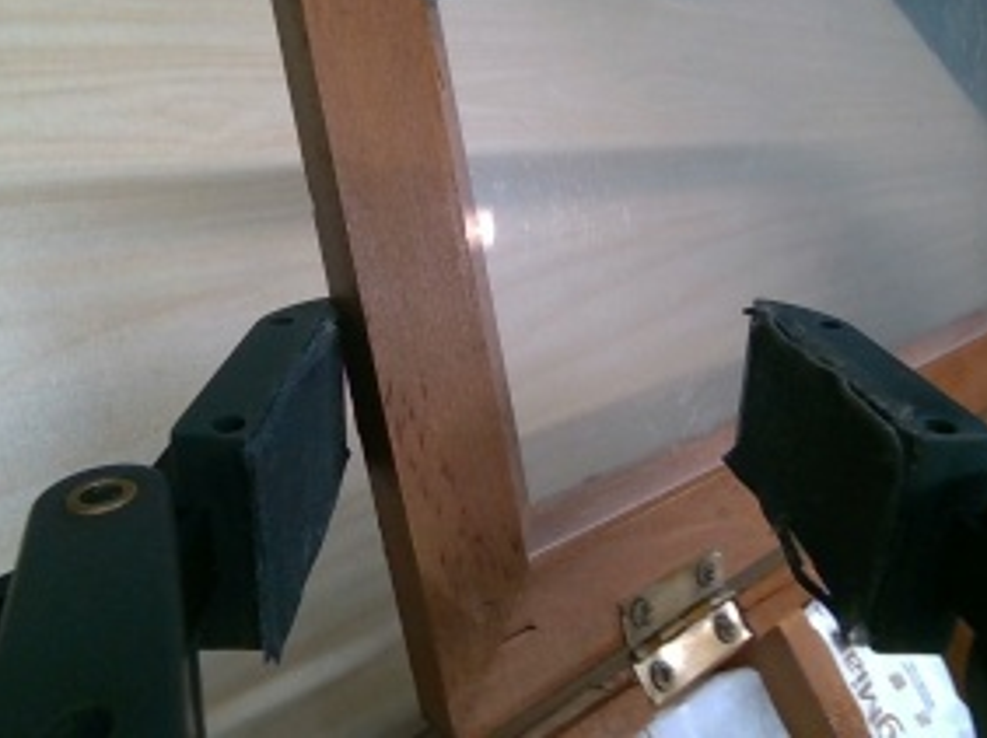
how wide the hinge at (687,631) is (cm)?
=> Just about 1.5 cm.
